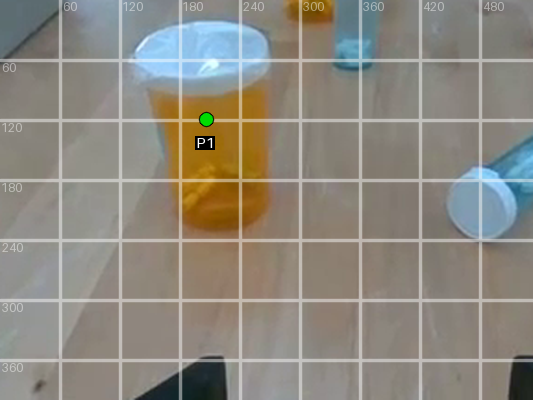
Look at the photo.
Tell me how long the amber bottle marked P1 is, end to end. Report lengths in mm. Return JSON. {"result_mm": 74}
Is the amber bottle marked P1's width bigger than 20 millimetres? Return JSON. {"result": true}
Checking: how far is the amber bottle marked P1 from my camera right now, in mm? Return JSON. {"result_mm": 199}
